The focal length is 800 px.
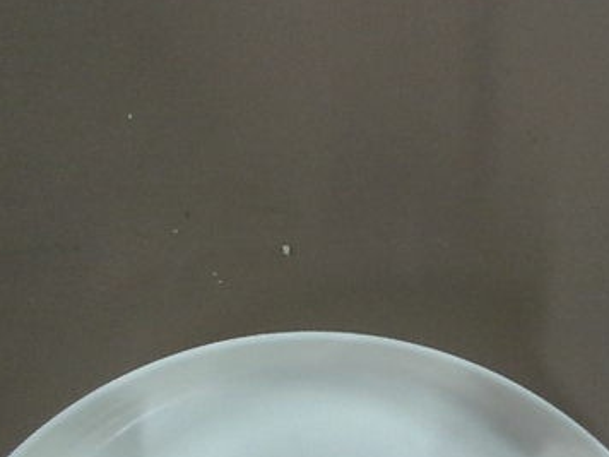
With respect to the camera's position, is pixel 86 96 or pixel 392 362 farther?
pixel 86 96

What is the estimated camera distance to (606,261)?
185 millimetres

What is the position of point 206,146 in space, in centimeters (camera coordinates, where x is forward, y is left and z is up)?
(19.5, 2.3, 2.0)

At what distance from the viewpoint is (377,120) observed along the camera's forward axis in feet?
0.628

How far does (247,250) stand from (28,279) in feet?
0.174

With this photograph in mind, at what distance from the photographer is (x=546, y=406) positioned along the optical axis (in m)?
0.167

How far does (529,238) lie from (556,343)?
2.6 cm

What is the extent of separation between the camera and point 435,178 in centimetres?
19.0

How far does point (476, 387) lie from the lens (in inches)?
6.81

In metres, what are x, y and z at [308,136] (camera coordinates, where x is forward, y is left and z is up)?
(0.193, -0.001, 0.022)

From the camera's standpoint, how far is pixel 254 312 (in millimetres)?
193

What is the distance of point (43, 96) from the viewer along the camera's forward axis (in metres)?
0.199

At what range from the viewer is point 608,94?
18.6cm

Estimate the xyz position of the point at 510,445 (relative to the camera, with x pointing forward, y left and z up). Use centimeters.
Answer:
(17.8, -4.7, -5.0)

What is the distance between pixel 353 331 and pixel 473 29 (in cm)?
7.8

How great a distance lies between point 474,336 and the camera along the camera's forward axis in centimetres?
18.8

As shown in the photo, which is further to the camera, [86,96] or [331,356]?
[86,96]

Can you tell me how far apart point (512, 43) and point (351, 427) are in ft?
0.325

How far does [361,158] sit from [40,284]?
83 millimetres
